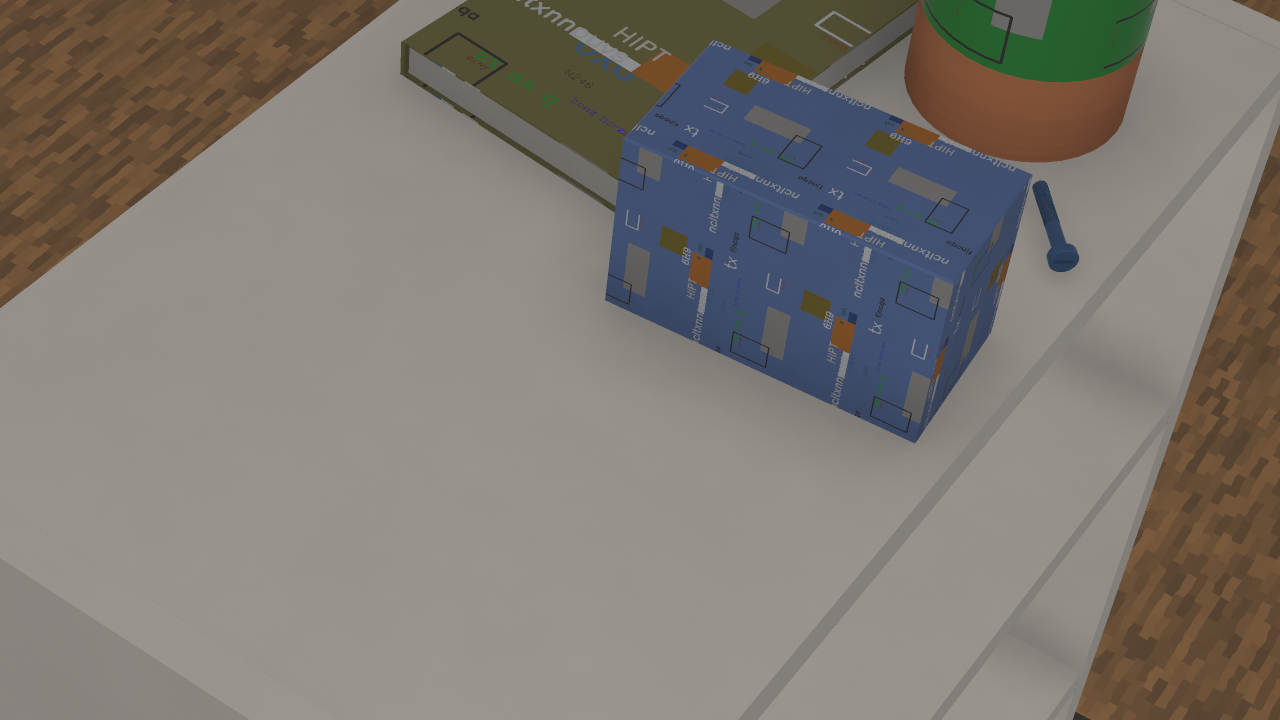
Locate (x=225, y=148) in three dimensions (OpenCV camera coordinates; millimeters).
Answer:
(-153, -78, 971)

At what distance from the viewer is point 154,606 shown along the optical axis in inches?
32.29

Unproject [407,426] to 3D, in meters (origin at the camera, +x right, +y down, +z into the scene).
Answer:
(-0.078, 0.022, 0.883)

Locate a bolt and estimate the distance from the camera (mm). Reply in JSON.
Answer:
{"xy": [1059, 249], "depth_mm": 957}

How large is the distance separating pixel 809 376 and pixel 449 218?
0.149 metres

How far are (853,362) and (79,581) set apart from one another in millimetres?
265

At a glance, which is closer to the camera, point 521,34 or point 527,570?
point 527,570

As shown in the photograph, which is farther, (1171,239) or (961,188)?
(1171,239)

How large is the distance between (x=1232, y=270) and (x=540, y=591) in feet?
7.341

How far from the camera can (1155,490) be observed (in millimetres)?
2713

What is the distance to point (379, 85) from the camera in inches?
39.50

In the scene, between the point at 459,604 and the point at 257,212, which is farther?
the point at 257,212

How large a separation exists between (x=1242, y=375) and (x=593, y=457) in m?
2.072

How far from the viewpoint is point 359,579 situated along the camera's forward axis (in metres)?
0.836

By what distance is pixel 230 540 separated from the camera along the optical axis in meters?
0.842

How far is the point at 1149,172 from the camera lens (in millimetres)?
1008

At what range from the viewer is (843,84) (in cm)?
102.9

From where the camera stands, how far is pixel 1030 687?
1.352m
